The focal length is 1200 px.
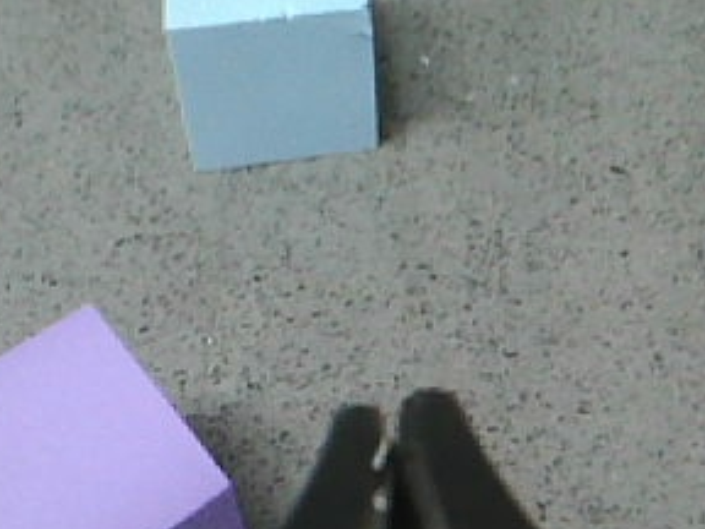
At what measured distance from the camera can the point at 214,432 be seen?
1.069 ft

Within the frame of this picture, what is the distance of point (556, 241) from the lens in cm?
35.8

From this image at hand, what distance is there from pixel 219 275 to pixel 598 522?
130 millimetres

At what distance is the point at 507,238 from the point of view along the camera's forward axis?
36.0 cm

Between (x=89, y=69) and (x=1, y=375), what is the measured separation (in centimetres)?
17.9

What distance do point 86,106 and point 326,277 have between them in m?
0.114

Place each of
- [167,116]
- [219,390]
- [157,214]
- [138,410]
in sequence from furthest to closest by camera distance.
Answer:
[167,116]
[157,214]
[219,390]
[138,410]

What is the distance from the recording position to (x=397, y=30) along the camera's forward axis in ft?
1.390

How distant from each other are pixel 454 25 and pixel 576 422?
0.165 metres

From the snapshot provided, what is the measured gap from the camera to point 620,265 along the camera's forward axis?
35.1cm

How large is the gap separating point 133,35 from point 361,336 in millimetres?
158

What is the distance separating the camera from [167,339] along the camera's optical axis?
0.346 m

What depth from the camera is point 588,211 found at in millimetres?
365

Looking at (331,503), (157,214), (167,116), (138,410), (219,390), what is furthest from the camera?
(167,116)

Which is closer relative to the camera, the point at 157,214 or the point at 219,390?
the point at 219,390

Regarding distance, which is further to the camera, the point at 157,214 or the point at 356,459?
the point at 157,214

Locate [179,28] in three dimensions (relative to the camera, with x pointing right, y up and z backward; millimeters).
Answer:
(-49, 67, -339)

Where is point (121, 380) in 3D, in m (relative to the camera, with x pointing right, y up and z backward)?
(-0.050, -0.025, -0.265)

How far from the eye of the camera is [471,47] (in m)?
0.415

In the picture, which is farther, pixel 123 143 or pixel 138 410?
pixel 123 143

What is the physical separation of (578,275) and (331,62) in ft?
0.316

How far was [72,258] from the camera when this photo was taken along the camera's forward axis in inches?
14.44

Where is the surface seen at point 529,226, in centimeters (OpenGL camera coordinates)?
(5.4, 1.1, -36.3)
